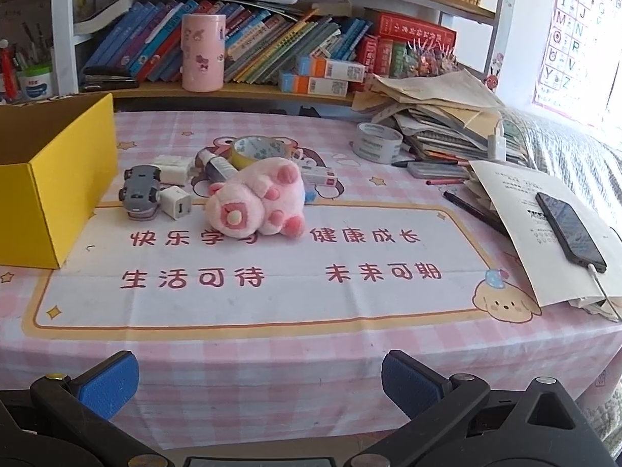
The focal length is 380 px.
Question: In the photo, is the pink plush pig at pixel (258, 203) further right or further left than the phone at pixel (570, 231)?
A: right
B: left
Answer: B

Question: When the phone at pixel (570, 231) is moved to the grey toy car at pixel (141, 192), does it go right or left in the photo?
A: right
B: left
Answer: B

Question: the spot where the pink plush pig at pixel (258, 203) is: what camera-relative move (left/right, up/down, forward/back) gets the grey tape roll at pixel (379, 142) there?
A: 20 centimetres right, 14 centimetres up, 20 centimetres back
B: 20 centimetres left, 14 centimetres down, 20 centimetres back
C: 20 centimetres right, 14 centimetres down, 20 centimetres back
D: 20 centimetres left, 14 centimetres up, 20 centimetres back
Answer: B

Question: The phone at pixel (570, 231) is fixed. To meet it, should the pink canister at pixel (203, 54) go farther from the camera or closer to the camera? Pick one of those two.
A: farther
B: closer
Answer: B

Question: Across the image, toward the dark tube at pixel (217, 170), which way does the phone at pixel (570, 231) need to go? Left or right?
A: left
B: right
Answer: A

